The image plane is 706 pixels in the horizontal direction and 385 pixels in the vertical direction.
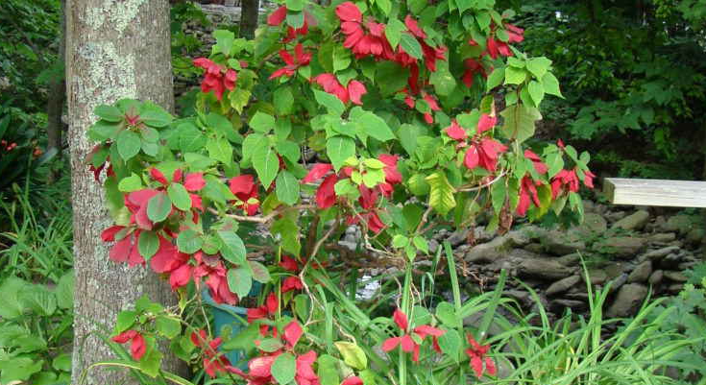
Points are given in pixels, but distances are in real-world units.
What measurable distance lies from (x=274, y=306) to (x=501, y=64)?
1.10 metres

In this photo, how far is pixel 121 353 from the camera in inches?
84.9

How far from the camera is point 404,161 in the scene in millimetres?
2104

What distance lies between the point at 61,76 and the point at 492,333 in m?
2.62

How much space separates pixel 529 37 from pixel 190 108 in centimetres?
413

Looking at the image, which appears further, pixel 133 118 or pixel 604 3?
pixel 604 3

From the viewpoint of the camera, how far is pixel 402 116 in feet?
7.79

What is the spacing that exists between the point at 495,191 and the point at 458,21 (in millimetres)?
537

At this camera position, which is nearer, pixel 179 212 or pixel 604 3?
pixel 179 212

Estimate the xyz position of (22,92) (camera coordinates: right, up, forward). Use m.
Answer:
(-3.18, 0.96, 6.78)

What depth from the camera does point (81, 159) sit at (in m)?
2.33

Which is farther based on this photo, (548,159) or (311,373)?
(548,159)

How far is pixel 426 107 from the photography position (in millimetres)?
2223

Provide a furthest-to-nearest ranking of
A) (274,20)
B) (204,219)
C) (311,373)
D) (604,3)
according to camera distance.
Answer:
(604,3)
(204,219)
(274,20)
(311,373)

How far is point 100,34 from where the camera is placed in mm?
2233

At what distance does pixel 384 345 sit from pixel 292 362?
0.27m

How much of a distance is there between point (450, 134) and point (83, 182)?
1.24 meters

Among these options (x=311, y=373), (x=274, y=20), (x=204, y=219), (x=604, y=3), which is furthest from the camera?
(x=604, y=3)

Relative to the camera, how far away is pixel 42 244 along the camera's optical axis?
389 centimetres

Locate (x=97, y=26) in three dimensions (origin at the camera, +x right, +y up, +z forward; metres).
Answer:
(-0.81, 0.53, 2.23)

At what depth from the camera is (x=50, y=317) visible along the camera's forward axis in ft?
8.97

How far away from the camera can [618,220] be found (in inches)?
237

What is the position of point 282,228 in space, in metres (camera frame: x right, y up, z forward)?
(-0.20, -0.11, 2.07)
